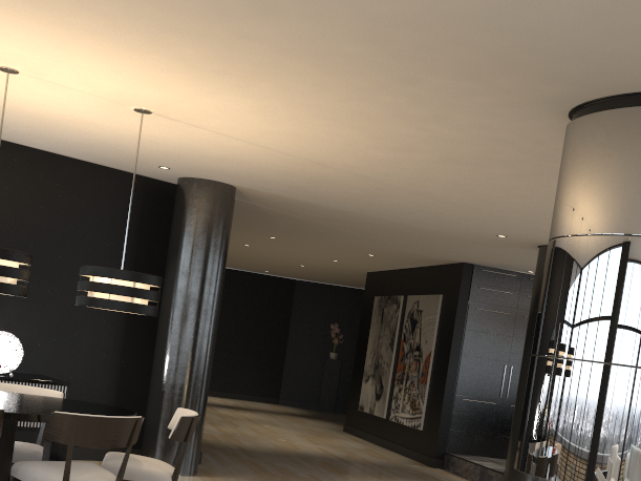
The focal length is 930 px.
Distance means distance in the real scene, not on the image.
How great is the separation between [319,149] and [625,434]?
3.24 metres

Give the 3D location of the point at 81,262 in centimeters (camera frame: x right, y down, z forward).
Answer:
(-219, 20, 853)

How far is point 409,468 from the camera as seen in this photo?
11.5 meters

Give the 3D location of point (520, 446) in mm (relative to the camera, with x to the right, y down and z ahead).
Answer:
(1022, 1042, 4630)

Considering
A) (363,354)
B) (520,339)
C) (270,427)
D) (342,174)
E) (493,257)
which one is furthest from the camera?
(363,354)

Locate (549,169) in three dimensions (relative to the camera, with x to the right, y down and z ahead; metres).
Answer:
(1.50, -0.45, 6.26)

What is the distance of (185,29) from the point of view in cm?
450

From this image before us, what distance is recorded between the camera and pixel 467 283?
40.2ft

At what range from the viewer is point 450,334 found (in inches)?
482

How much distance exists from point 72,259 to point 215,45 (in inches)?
171

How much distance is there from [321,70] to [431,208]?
12.5 feet

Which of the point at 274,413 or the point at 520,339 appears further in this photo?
the point at 274,413

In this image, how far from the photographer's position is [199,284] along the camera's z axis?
28.0ft

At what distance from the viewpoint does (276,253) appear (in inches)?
585

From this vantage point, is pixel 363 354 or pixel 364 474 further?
pixel 363 354

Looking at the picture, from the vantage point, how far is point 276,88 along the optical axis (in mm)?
5268

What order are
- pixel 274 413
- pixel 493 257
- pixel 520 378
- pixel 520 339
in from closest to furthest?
1. pixel 520 378
2. pixel 493 257
3. pixel 520 339
4. pixel 274 413

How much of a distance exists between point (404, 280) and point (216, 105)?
8627 mm

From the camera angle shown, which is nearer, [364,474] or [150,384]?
[150,384]

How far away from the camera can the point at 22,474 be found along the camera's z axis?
533 cm

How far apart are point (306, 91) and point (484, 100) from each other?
971 mm

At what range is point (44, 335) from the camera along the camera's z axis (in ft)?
27.2

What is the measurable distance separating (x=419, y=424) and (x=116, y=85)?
8076 millimetres
